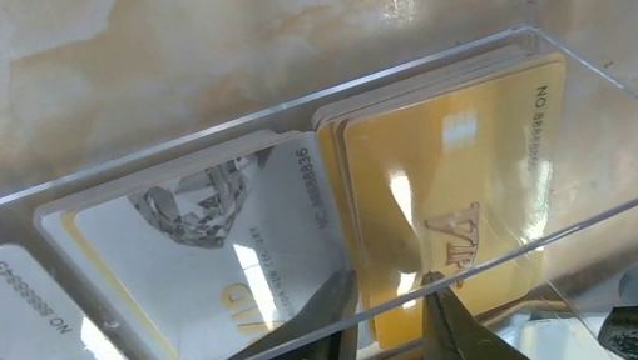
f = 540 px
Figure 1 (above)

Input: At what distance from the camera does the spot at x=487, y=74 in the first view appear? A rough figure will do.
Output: About 127 mm.
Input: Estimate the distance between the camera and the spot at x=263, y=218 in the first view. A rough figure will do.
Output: About 134 mm.
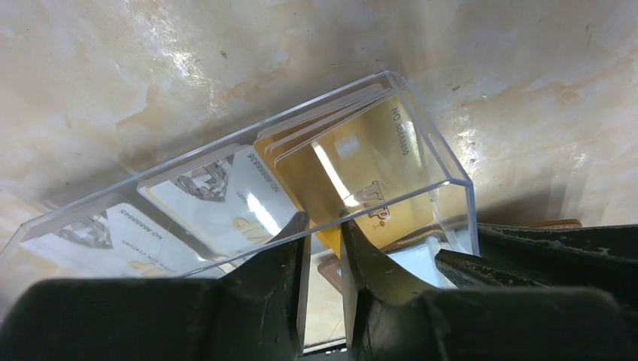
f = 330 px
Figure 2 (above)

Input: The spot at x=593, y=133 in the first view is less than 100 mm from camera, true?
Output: No.
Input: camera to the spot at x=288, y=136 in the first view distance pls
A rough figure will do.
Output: About 126 mm.
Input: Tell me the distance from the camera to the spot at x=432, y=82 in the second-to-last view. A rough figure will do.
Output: About 129 mm.
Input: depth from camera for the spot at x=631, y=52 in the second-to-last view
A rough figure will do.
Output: About 144 mm.
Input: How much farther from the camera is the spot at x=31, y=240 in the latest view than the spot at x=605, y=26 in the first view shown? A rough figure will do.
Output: 26 mm.
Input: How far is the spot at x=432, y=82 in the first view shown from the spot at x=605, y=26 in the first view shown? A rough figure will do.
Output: About 52 mm.
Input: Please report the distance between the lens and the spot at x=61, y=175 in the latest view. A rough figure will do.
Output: About 152 mm.
